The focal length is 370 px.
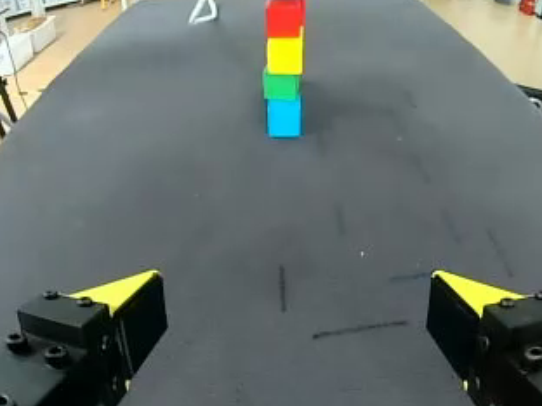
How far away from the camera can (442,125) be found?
13.82 inches

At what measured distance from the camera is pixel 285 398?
7.14 inches

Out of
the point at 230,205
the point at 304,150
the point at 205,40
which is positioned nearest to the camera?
the point at 230,205

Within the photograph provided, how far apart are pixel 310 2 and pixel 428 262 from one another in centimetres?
62.1

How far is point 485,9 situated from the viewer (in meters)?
3.237

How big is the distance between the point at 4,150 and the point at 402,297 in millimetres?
437

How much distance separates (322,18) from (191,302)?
1.828ft

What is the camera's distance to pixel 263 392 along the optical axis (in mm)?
184

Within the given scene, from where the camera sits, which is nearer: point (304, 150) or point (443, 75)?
point (304, 150)

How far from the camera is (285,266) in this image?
0.802 ft

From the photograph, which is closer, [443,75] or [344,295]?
[344,295]

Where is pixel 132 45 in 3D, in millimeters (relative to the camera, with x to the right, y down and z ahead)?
(-235, -249, 537)

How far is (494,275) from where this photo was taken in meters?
0.223

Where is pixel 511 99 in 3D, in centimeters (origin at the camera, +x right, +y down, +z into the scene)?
(31.0, -12.5, 38.7)

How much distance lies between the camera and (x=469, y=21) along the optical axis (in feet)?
9.492

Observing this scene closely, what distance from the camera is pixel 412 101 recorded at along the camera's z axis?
0.386 m

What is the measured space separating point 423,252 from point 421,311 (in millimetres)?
49

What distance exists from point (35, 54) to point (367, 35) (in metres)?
3.299

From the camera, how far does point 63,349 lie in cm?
6.3

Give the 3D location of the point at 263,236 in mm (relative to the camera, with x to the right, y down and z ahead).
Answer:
(-6, 24, 264)

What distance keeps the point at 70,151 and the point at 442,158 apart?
0.372 meters

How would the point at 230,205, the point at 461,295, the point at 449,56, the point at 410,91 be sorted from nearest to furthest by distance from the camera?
the point at 461,295 → the point at 230,205 → the point at 410,91 → the point at 449,56

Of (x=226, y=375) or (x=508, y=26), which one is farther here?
(x=508, y=26)
